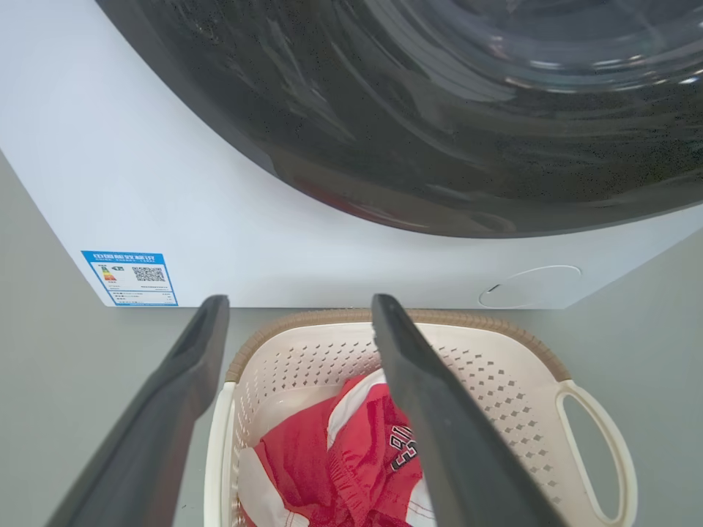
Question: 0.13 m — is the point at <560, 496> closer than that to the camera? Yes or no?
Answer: no

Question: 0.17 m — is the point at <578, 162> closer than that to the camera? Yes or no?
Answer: no

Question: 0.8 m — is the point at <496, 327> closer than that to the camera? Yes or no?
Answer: yes

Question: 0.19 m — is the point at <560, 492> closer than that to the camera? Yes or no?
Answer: no

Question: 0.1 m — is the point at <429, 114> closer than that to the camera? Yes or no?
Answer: no

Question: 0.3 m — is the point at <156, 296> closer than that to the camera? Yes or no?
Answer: no

